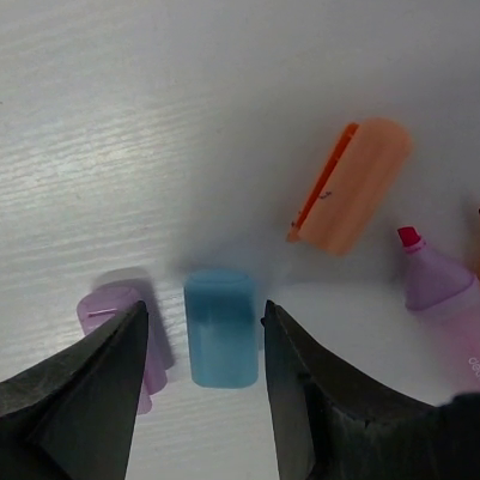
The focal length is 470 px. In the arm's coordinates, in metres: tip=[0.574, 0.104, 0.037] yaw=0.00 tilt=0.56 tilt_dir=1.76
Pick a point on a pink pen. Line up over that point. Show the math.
Pink pen: pixel (445, 297)
Spot straight below the gripper: (205, 310)
Gap right in the picture: about 0.076 m
Gap up in the picture: about 0.006 m
Picture right, in the arm's axes = (cos(yaw), sin(yaw)) = (cos(0.00), sin(0.00)) = (1.000, 0.000)
Picture up, in the arm's axes = (-sin(yaw), cos(yaw)) = (0.000, 1.000)
Move = gap right * picture right + gap up * picture up = 0.076 * (1.000, 0.000) + 0.006 * (0.000, 1.000) = (0.076, 0.006) m
New position = tip + move = (0.574, 0.104) + (0.076, 0.006) = (0.650, 0.110) m
Length of the move = sqrt(0.076^2 + 0.006^2) = 0.076 m
Already lined up (within 0.02 m)? 0.076 >= 0.02, so no
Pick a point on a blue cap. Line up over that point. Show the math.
Blue cap: pixel (219, 295)
Spot straight below the gripper: (205, 310)
Gap right in the picture: about 0.005 m
Gap up in the picture: about 0.005 m
Picture right, in the arm's axes = (cos(yaw), sin(yaw)) = (cos(0.00), sin(0.00)) = (1.000, 0.000)
Picture up, in the arm's axes = (-sin(yaw), cos(yaw)) = (0.000, 1.000)
Move = gap right * picture right + gap up * picture up = 0.005 * (1.000, 0.000) + 0.005 * (0.000, 1.000) = (0.005, 0.005) m
New position = tip + move = (0.574, 0.104) + (0.005, 0.005) = (0.579, 0.109) m
Length of the move = sqrt(0.005^2 + 0.005^2) = 0.007 m
Already lined up (within 0.02 m)? 0.007 < 0.02, so yes
